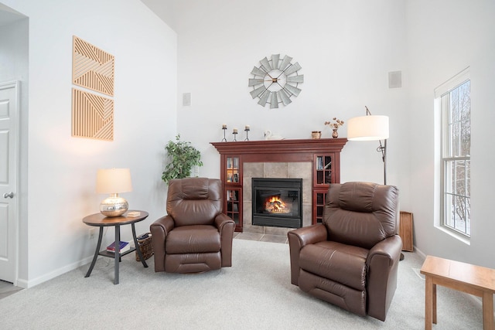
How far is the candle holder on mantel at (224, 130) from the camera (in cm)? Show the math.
Edges: (224, 123), (224, 141)
Actual size ~ 34.7 cm
Apparent size = 141 - 123 = 18 px
Focal length ~ 240 px
Distance from the camera = focal length * actual size / apparent size = 240 * 34.7 / 18 = 462.7 cm
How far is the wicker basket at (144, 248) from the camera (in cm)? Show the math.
Edges: (143, 233), (145, 260)
Actual size ~ 35.6 cm
Apparent size = sqrt((145 - 143)**2 + (260 - 233)**2) = 27 px
Distance from the camera = focal length * actual size / apparent size = 240 * 35.6 / 27 = 316.4 cm
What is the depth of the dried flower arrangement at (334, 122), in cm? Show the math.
Edges: (324, 124), (344, 122)
Actual size ~ 33.4 cm
Apparent size = sqrt((344 - 324)**2 + (124 - 122)**2) = 20 px
Distance from the camera = focal length * actual size / apparent size = 240 * 33.4 / 20 = 400.8 cm
